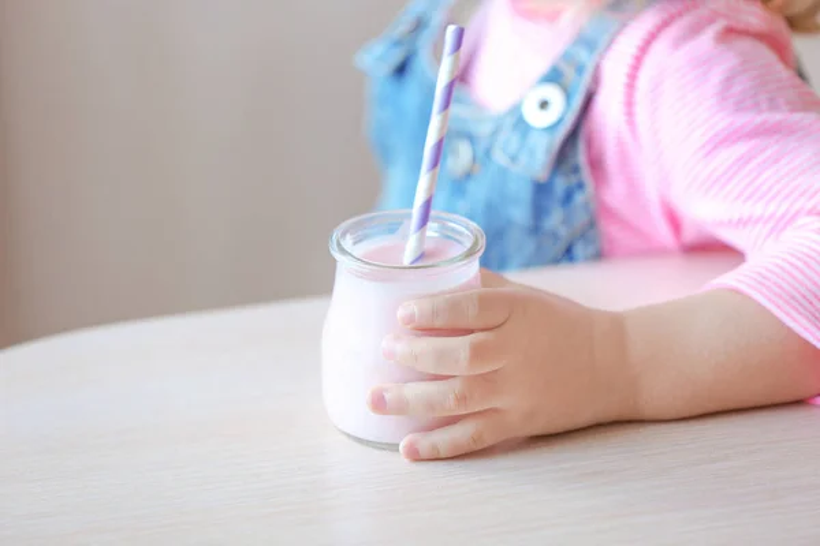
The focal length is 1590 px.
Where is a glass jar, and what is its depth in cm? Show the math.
Position in the image: (379, 309)
Edge pixels: (343, 432), (433, 213)
Apparent size = sqrt((433 - 343)^2 + (432 - 213)^2) = 237 px
Physical size ≈ 9.9 cm
Depth = focal length * physical size / apparent size = 1590 * 9.9 / 237 = 66.4 cm
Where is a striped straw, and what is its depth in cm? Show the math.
Position in the image: (435, 145)
Edge pixels: (410, 262), (457, 27)
Apparent size = sqrt((457 - 410)^2 + (262 - 27)^2) = 240 px
Physical size ≈ 9.8 cm
Depth = focal length * physical size / apparent size = 1590 * 9.8 / 240 = 64.9 cm
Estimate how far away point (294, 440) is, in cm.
67.6
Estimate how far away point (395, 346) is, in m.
0.65
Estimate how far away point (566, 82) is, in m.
0.89
